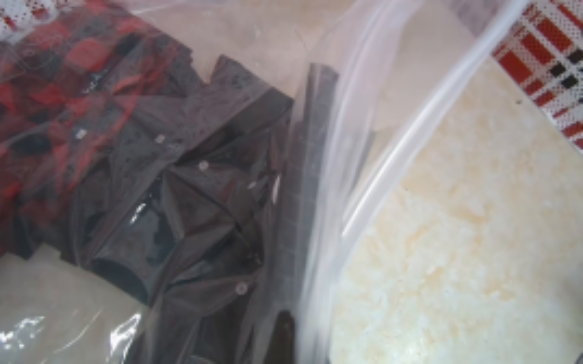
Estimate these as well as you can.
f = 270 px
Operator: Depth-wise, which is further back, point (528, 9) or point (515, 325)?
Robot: point (528, 9)
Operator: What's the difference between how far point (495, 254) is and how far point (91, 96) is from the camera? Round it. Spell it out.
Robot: six centimetres
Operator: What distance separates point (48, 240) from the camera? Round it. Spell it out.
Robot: twenty-eight centimetres
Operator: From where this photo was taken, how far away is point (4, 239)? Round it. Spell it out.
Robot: twenty-seven centimetres
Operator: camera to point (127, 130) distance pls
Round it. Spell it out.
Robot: thirty-two centimetres
